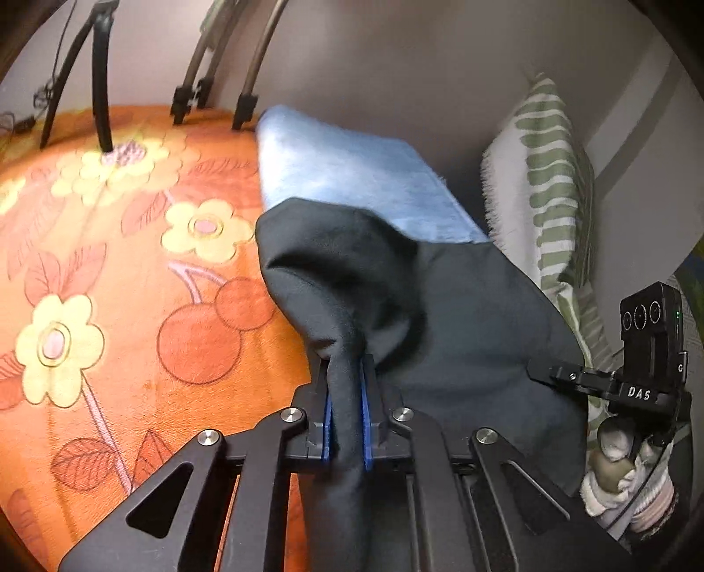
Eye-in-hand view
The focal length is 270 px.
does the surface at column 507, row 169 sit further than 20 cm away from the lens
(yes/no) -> Yes.
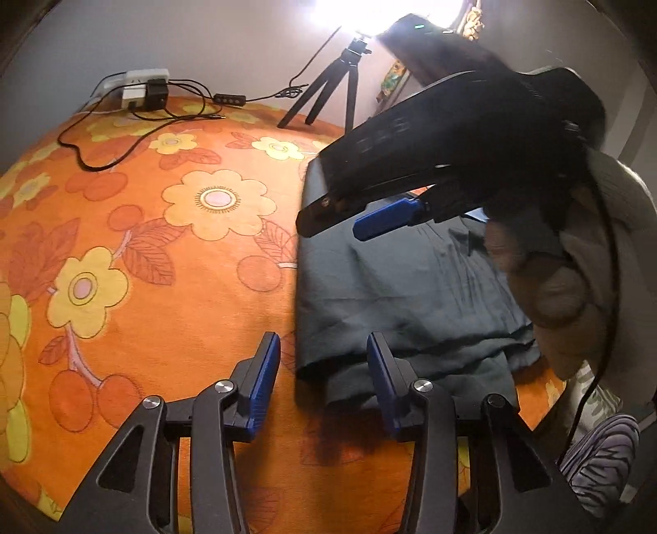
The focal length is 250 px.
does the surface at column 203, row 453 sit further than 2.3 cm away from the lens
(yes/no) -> Yes.
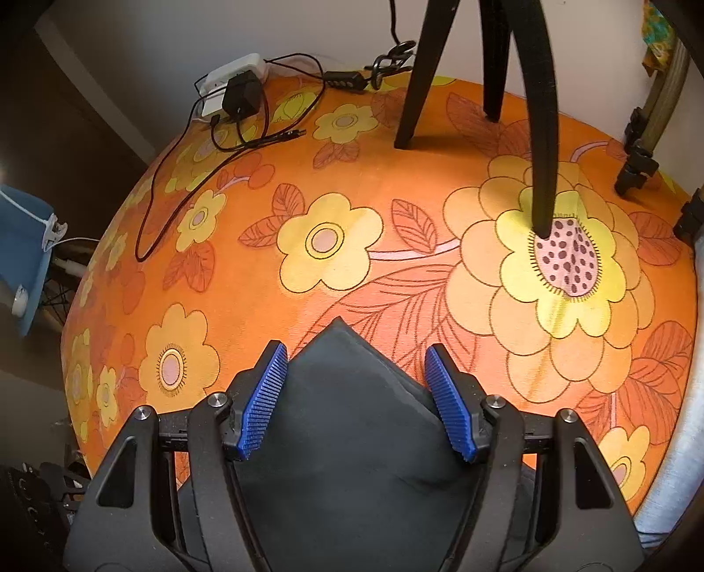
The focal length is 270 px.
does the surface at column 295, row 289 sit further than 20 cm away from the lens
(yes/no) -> No.
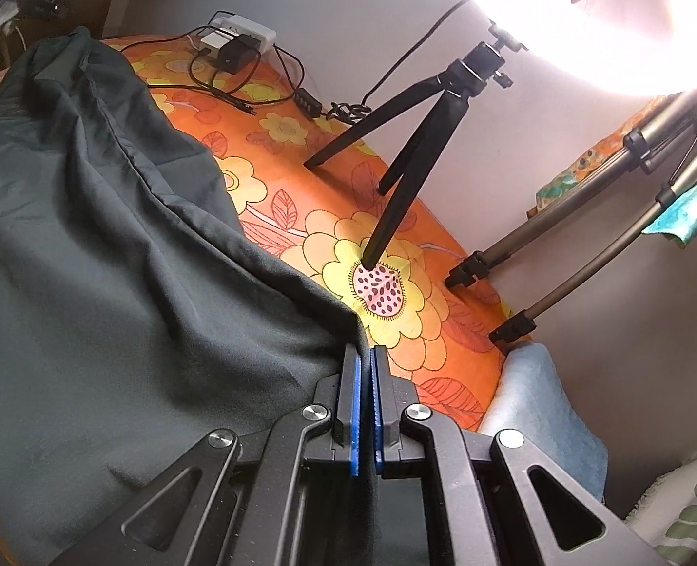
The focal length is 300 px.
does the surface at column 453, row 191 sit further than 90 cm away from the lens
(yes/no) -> No.
